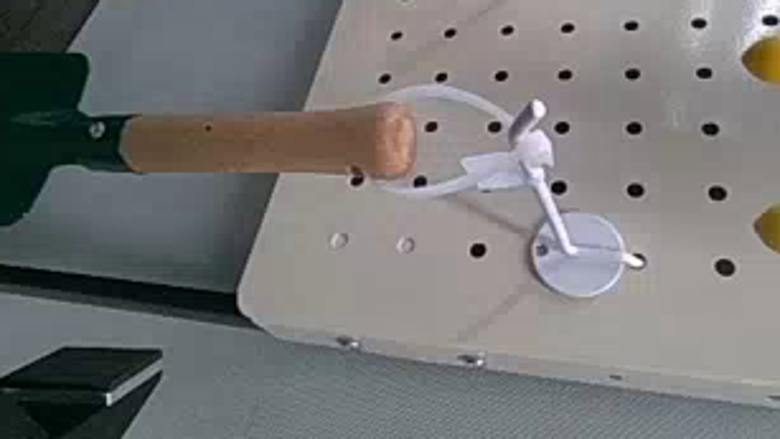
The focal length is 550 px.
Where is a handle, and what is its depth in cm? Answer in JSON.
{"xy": [356, 140], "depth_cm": 13.7}
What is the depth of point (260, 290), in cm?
22.3
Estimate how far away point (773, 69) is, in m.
0.123
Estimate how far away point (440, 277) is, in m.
0.210
